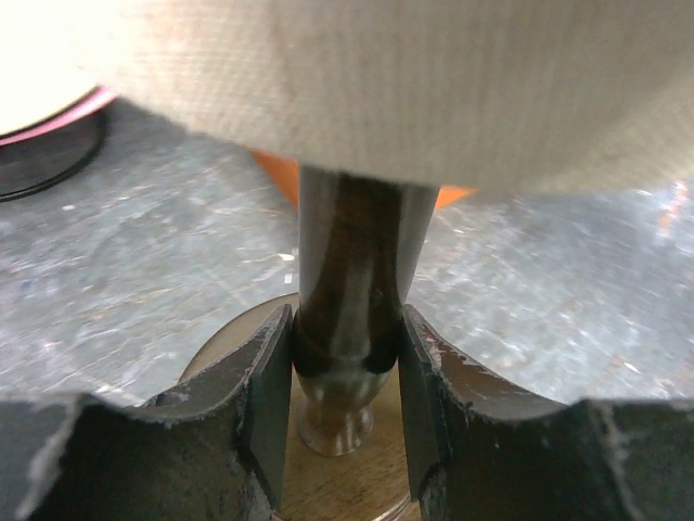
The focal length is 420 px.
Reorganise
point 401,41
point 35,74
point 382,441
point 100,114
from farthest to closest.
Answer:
point 100,114, point 35,74, point 382,441, point 401,41

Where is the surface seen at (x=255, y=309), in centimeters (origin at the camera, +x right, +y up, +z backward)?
(-5.6, -2.9, -24.3)

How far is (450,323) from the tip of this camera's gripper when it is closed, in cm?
12.9

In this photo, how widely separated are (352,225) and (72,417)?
0.058 metres

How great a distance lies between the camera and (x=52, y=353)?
0.229 metres

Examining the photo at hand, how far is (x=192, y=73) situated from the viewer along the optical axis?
0.057 meters

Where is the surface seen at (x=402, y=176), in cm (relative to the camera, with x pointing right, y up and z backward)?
(0.8, 1.3, -6.6)

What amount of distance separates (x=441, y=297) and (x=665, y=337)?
14.4cm

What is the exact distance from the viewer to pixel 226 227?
29.3 centimetres

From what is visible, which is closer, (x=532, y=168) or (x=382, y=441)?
(x=532, y=168)

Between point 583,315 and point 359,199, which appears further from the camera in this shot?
point 583,315

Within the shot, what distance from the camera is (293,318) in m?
0.135

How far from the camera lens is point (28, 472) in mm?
31

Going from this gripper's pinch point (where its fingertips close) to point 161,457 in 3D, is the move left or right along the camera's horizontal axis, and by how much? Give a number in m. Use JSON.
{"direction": "left", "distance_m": 0.019}

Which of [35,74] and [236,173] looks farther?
[236,173]

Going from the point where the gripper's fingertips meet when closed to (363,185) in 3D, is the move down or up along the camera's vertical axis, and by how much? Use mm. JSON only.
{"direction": "up", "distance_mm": 33}

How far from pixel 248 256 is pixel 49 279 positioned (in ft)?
0.396

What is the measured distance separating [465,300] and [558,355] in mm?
63

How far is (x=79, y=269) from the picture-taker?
263 millimetres

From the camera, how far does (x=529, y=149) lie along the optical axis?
61mm

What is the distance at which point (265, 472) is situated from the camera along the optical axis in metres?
0.085

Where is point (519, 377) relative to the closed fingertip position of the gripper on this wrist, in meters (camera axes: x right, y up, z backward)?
(0.098, -0.048, -0.093)

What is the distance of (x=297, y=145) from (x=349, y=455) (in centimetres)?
15.3

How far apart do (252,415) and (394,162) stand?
5.0cm

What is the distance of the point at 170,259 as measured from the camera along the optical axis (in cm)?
27.2

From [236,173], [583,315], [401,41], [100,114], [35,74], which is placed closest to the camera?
[401,41]

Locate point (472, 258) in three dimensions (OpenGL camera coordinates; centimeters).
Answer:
(8.2, 0.1, -29.3)
